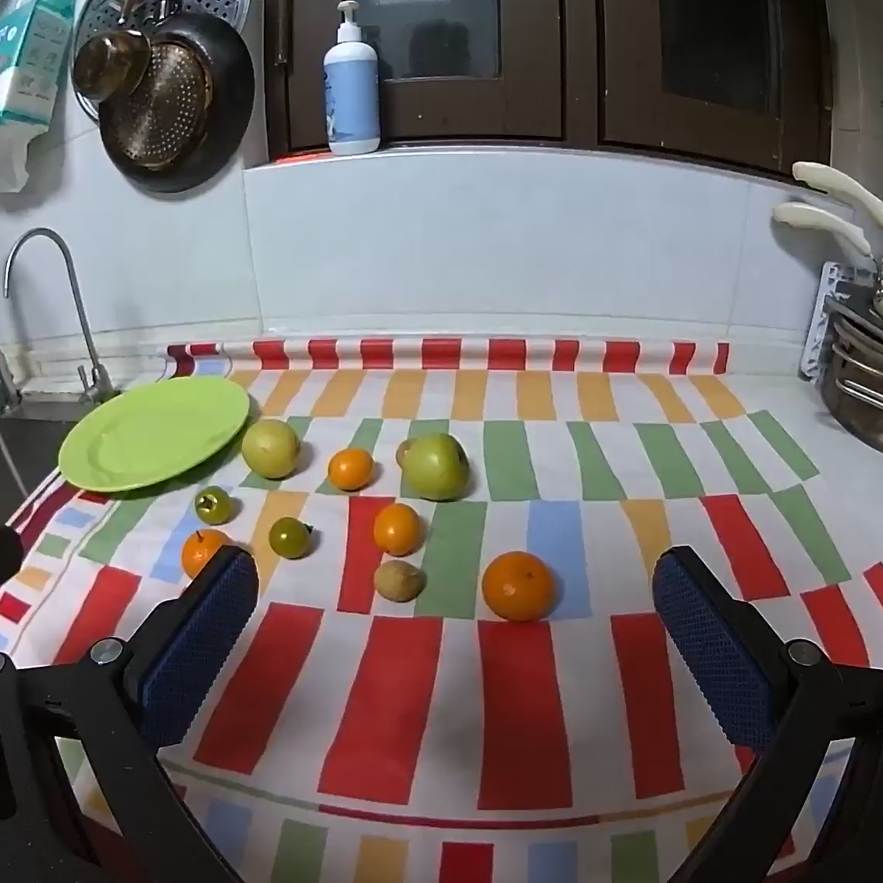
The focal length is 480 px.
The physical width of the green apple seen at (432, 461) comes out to 4.7 centimetres.
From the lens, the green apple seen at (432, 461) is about 34.0 centimetres away.
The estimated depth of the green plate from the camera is 43.8 centimetres.
